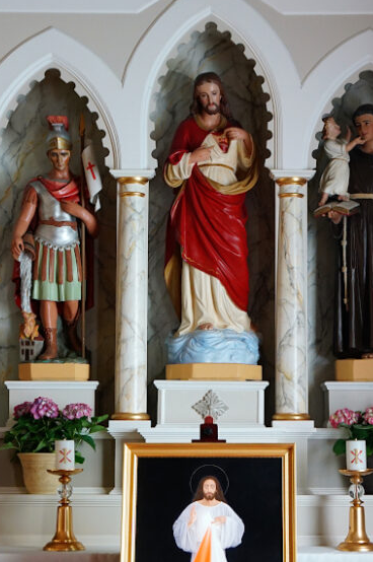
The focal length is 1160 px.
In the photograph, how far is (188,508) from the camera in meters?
5.43

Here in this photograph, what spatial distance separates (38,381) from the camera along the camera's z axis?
6.60m

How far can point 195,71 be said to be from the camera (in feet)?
23.7

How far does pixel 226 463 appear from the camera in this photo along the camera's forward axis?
5.50m

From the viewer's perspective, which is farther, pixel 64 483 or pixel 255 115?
pixel 255 115

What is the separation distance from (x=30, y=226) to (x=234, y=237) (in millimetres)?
1197

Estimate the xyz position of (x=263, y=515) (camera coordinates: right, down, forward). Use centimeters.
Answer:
(36, 110, 542)

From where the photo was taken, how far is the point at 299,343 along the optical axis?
654 cm

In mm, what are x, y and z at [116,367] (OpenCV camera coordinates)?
(-400, 493, 6600)

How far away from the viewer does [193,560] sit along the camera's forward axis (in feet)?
17.5

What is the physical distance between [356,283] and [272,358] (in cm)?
72

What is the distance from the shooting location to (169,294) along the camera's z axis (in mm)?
6957

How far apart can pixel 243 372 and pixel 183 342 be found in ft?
1.28

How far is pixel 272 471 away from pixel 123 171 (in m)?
2.04

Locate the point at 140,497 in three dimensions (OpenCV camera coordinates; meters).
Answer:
(-0.22, 1.03, 5.49)

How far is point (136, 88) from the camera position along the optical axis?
22.0 ft

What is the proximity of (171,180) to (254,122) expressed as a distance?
815mm

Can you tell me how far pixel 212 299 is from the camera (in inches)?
263

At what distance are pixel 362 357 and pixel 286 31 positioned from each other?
1.92 metres
